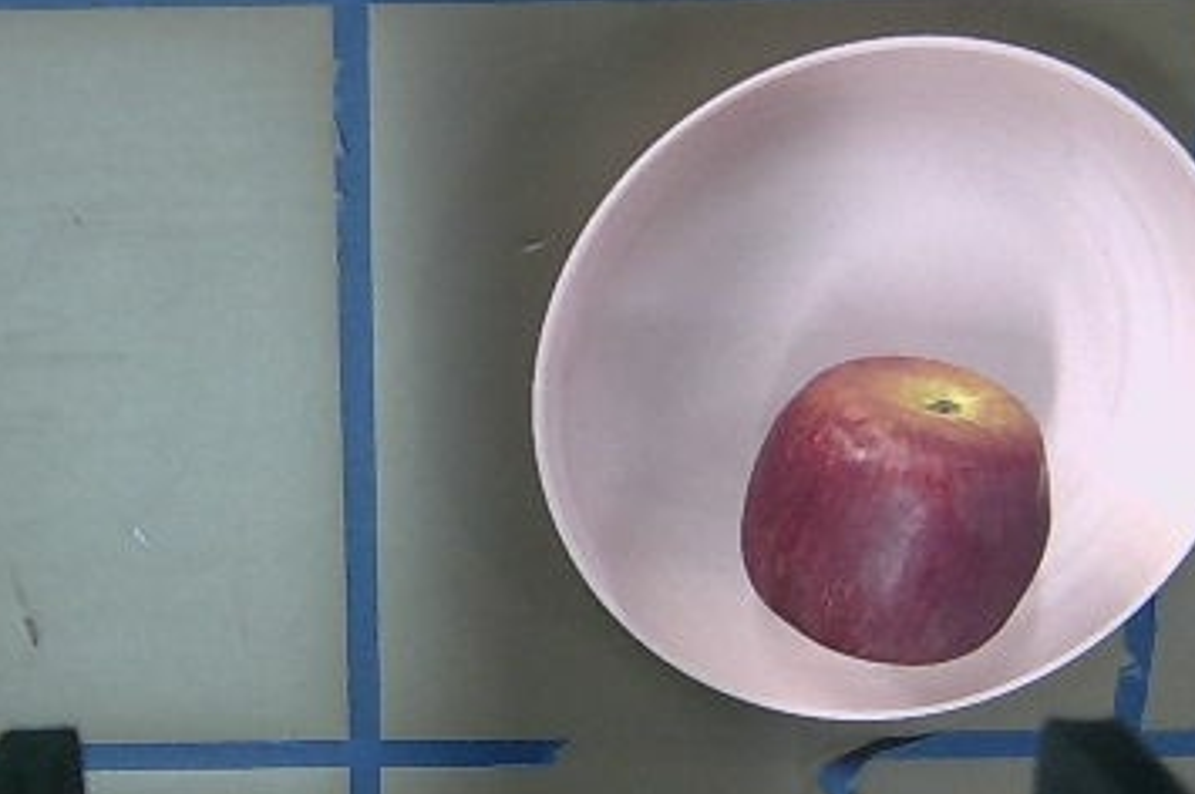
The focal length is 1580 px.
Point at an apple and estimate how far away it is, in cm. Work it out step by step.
Pixel: (897, 506)
Opposite edges: (861, 658), (935, 361)
Span in pixels = sqrt((935 - 861)^2 + (658 - 361)^2) = 306 px
Real span: about 8.2 cm
Depth = focal length * real span / span in pixels = 1580 * 8.2 / 306 = 42.3 cm
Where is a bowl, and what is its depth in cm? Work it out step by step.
Pixel: (964, 203)
Opposite edges: (893, 38), (893, 718)
Span in pixels = 718 - 38 = 680 px
Real span: about 19.6 cm
Depth = focal length * real span / span in pixels = 1580 * 19.6 / 680 = 45.5 cm
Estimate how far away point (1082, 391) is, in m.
0.454
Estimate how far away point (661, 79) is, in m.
0.431
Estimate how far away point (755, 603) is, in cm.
46.8
